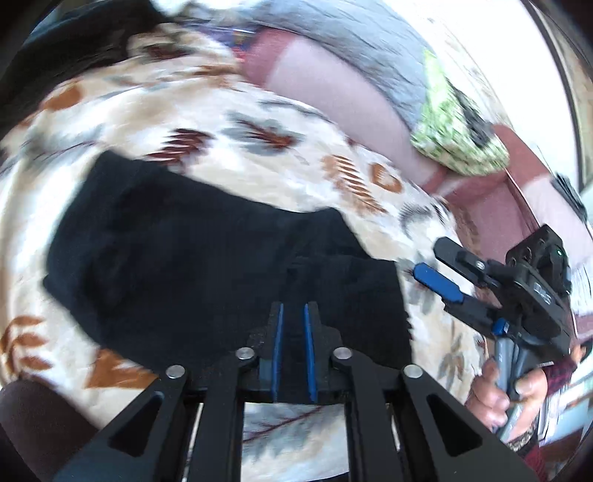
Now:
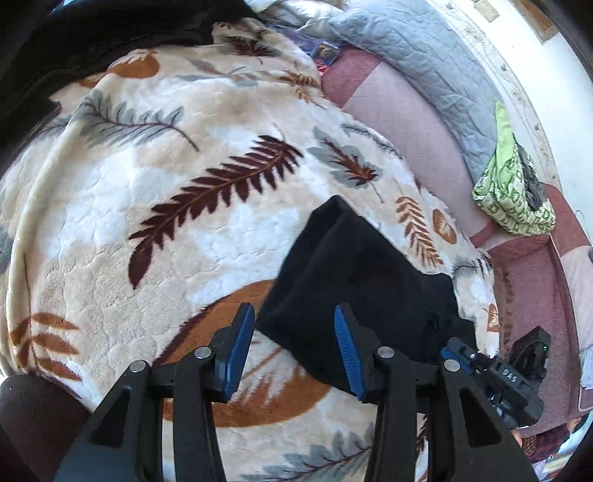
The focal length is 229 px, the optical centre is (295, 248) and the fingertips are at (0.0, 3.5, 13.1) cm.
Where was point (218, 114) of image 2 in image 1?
[133, 121]
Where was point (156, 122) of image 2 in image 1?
[83, 142]
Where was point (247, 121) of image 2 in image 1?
[161, 120]
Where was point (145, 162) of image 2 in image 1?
[78, 177]
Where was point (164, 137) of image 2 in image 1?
[89, 152]
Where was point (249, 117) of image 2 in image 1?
[163, 116]
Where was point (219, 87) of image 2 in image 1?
[132, 97]
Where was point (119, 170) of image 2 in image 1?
[59, 188]
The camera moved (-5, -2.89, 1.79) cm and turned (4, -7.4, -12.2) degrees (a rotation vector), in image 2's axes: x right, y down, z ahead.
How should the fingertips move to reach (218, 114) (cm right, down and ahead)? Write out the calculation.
Match in image 1: (133, 121)
Lens distortion: too large to triangulate
Depth ≈ 20.2 cm
Right of the camera ≈ -8.1 cm
Down from the camera ≈ -14.2 cm
Offset = (right, down, depth) − fingertips = (-8.1, -14.2, 20.2) − (0.0, 3.5, 13.1) = (-8.1, -17.7, 7.1) cm
If I closed now, would that point be between the fingertips? no
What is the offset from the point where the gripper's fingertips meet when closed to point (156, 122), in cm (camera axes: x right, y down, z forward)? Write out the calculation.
Match in image 1: (83, 142)
Lens distortion: too large to triangulate
Depth ≈ 16.0 cm
Right of the camera ≈ -13.0 cm
Down from the camera ≈ -11.8 cm
Offset = (right, down, depth) − fingertips = (-13.0, -11.8, 16.0) − (0.0, 3.5, 13.1) = (-13.0, -15.3, 2.9) cm
If I closed now, would that point be between the fingertips? no
